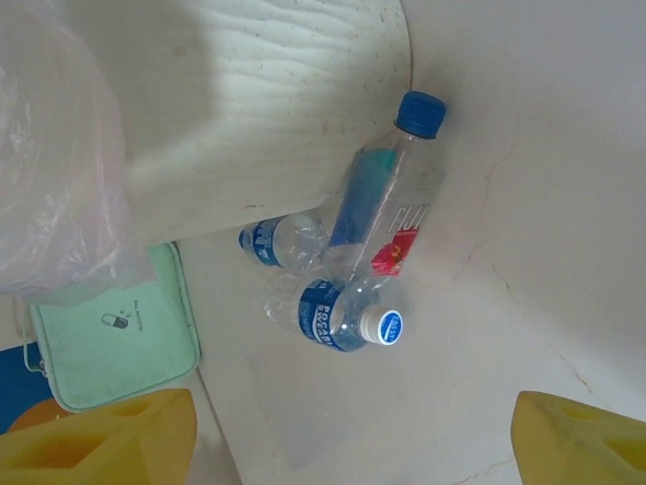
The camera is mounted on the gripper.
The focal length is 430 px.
If the thin crack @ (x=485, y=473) is nudged a bit to the left in the camera view, does the horizontal gap between it and the white cap @ (x=380, y=322) shrink?
Answer:
yes
Does a rightward nudge carry the thin crack away from the centre or toward the centre of the image?
Answer:
away from the centre
